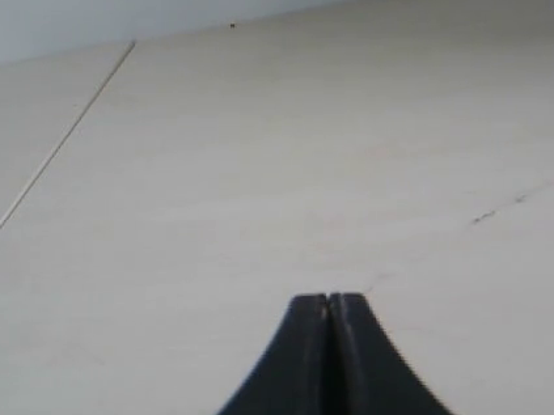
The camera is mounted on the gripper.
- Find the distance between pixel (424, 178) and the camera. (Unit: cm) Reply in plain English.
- Somewhere near 41.1 centimeters.
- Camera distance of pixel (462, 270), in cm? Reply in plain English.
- Maybe 34.5 centimeters.
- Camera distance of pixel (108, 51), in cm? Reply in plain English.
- I'd say 73.5 centimeters.
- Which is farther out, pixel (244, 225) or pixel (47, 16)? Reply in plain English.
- I'd go with pixel (47, 16).
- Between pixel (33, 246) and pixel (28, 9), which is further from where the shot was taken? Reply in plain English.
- pixel (28, 9)
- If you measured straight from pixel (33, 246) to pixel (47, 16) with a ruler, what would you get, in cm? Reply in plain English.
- Estimated: 35.2 centimeters.
